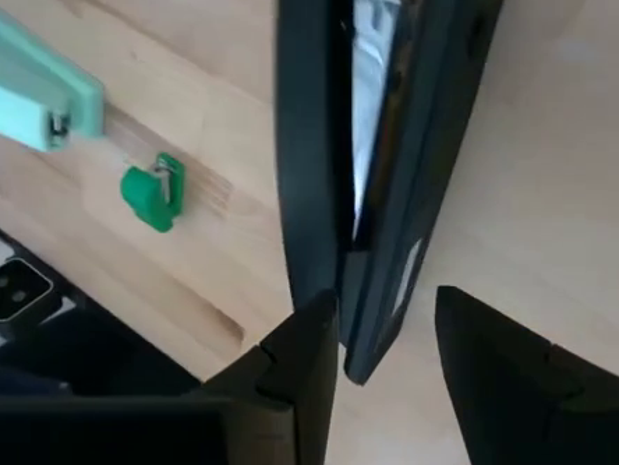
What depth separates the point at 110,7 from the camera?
194 millimetres

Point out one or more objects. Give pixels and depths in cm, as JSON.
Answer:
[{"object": "black stapler", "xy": [374, 155], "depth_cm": 12.6}]

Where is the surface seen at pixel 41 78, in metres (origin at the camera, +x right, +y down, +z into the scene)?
(-0.123, -0.071, 0.213)

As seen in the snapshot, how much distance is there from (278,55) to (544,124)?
0.08 meters

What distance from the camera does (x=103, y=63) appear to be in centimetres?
21.5

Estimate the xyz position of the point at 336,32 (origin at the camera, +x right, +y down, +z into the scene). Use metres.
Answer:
(0.007, -0.050, 0.110)

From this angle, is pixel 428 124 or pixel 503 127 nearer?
pixel 428 124

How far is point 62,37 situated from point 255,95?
0.11 meters

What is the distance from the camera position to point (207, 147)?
0.21m

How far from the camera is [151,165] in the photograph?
22.2 cm

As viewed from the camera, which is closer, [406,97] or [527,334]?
[527,334]

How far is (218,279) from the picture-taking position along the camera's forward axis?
0.26 metres

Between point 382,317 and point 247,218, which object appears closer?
point 382,317

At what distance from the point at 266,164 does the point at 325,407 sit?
12.9 centimetres

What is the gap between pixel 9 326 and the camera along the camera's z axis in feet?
1.09

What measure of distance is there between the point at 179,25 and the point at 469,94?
121 mm

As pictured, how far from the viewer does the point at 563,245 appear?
0.14 meters

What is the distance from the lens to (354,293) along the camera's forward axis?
0.499 ft
